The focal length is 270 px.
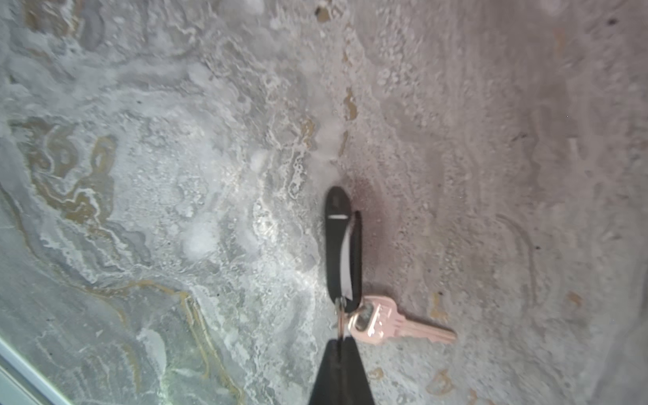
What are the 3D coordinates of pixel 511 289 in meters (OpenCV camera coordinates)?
(0.088, 0.038, 0.120)

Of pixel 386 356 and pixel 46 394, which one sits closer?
pixel 386 356

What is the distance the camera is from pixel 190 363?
15.2 cm

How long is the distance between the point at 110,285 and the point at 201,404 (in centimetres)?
8.1

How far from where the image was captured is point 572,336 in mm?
121

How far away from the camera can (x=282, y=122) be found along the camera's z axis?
0.377 feet

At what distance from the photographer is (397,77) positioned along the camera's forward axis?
0.10 meters

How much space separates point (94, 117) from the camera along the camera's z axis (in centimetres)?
12.5

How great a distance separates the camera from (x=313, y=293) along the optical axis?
0.435ft

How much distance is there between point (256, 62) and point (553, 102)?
12.0 centimetres

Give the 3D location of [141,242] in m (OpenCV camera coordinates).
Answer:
(-0.090, 0.018, 0.137)

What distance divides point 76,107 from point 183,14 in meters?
0.06

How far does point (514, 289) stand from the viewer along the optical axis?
0.12 meters

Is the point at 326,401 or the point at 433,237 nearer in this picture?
the point at 326,401

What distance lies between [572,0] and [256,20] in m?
0.12

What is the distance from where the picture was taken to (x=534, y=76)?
9.9 centimetres

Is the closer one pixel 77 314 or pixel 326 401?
pixel 326 401
